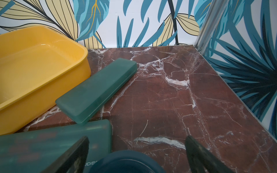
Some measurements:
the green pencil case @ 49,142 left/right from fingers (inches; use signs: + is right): -5.5
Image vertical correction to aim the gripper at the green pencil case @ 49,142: down
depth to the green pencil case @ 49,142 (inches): 6.2
